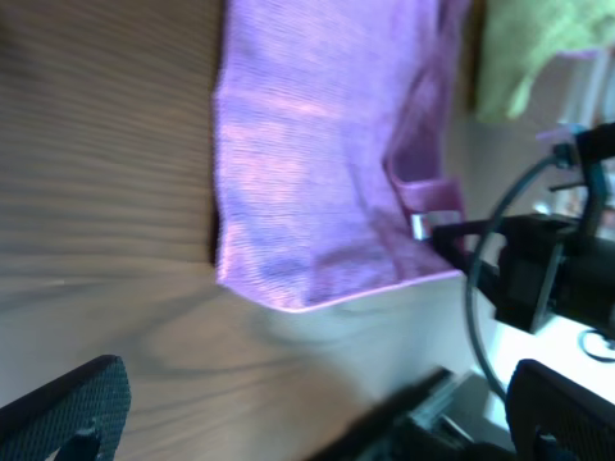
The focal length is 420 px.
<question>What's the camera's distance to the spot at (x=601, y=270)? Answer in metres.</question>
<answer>Estimated at 0.237 metres.</answer>
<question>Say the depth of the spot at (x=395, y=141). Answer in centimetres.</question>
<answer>I'd say 35.7 centimetres.</answer>
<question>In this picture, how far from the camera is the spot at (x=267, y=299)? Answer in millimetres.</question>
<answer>Roughly 278 millimetres from the viewpoint.</answer>
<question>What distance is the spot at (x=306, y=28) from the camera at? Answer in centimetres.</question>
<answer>Its depth is about 24.9 centimetres.</answer>
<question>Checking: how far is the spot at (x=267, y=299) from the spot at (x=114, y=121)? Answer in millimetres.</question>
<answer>I'd say 146 millimetres.</answer>
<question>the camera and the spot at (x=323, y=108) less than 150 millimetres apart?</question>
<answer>Nope.</answer>
